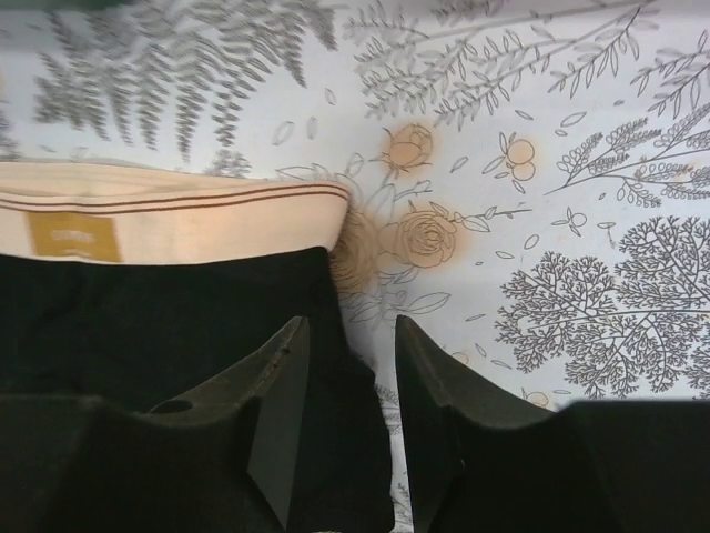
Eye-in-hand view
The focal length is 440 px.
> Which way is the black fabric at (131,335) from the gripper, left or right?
Left.
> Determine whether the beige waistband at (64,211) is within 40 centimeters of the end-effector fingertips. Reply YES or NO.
YES.
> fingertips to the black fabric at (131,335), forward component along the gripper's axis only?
About 4 centimeters.
